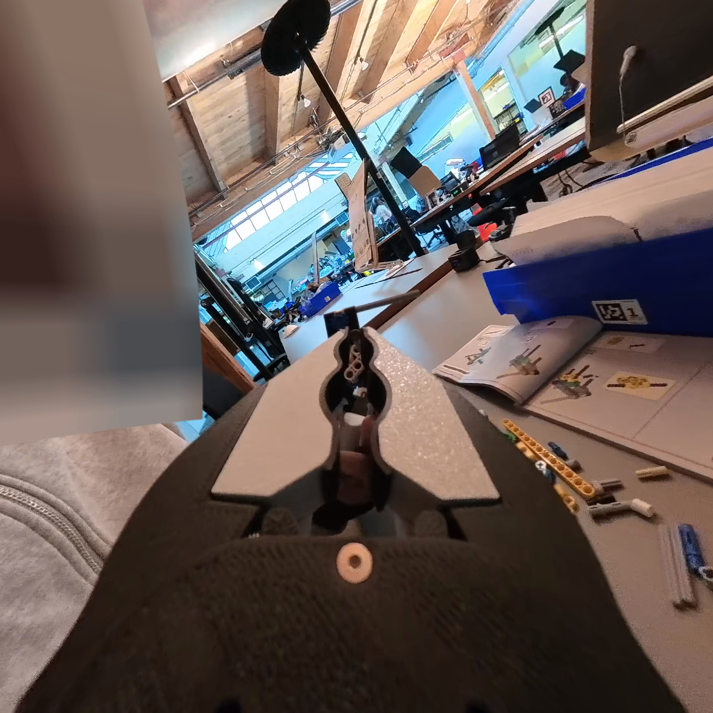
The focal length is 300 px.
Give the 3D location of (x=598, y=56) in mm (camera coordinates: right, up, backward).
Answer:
(298, 370, -369)

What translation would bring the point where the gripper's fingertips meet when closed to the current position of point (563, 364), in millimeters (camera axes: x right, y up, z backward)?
(216, -22, -159)

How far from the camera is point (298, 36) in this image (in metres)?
1.48

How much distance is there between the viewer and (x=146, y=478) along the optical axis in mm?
246

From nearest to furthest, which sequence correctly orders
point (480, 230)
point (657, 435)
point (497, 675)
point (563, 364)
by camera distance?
point (497, 675) → point (657, 435) → point (563, 364) → point (480, 230)

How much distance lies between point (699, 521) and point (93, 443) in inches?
16.10

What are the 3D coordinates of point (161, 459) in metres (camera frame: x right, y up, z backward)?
(-0.172, -0.091, -0.264)

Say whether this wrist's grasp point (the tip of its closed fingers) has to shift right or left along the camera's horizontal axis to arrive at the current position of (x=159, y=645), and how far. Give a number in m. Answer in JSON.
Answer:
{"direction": "left", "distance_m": 0.027}

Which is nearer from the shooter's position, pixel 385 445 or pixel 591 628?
pixel 591 628

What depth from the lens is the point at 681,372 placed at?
9.22 inches

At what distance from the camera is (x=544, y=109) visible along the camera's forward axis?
4.70m

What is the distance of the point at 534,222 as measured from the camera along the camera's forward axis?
332 mm

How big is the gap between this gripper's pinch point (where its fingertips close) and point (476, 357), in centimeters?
32.5

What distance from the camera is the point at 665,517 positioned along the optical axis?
17.5cm

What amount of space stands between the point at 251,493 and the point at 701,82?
512 mm

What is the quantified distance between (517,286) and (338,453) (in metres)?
0.38

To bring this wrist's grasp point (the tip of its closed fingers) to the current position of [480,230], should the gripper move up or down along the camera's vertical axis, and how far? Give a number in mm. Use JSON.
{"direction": "up", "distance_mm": 1368}

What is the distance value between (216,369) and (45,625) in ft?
6.25

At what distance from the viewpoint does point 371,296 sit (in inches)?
50.13

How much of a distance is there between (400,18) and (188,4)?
4.51 m

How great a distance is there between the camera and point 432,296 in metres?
0.84

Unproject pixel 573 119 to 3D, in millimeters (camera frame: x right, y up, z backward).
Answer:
(2642, 2891, -3641)

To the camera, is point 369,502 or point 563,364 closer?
point 369,502

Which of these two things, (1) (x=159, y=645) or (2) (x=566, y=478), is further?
(2) (x=566, y=478)

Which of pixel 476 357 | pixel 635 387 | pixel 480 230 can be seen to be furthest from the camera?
pixel 480 230

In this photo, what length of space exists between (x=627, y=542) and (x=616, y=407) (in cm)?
10.9

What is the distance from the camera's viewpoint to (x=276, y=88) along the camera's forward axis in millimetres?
3983
